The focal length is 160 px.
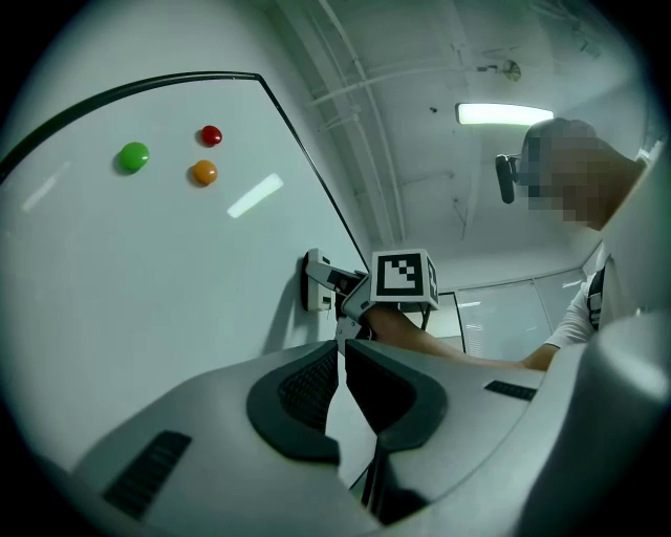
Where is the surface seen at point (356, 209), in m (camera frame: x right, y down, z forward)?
(0.305, -0.866, 2.296)

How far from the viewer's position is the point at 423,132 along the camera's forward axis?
1.42 m

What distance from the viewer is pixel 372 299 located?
6.92 inches

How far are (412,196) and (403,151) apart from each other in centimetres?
71.6

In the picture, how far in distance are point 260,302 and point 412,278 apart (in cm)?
19.5

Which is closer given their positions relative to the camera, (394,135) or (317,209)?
(317,209)

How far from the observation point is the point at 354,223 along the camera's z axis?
6.890ft

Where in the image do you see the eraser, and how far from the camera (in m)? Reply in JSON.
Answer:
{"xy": [317, 281], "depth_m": 0.243}

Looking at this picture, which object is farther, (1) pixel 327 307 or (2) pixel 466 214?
(2) pixel 466 214

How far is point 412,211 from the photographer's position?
2.38m

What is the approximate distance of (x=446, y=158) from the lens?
5.262 ft

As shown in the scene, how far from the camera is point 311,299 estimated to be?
267 millimetres

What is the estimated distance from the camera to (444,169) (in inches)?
67.95

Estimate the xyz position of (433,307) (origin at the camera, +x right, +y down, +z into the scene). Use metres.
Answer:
(0.122, 0.052, 0.178)

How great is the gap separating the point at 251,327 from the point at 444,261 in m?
2.75

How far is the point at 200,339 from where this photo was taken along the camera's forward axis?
0.12 m

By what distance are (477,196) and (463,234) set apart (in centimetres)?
64.2

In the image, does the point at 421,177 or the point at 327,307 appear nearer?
the point at 327,307
